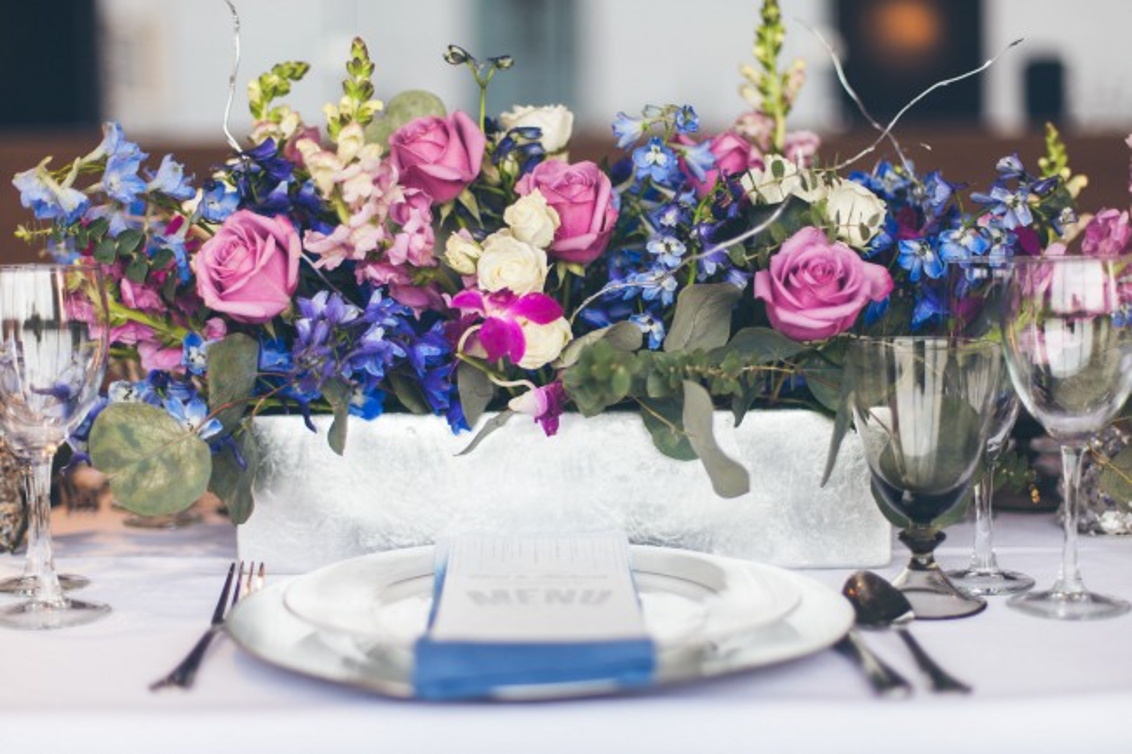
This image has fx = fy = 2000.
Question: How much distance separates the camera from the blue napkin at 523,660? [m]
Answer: 0.94 meters.

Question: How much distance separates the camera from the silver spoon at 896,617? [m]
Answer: 1.08 meters.

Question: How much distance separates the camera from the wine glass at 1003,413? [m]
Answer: 1.18 meters.

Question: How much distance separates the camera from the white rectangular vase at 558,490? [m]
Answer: 1.24 meters.

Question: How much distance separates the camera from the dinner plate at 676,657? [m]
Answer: 0.98 meters.

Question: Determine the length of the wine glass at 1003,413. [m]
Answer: 0.21 meters.

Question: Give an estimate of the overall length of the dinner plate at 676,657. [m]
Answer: 0.30 meters.

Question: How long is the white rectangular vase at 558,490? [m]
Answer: 0.38 meters.

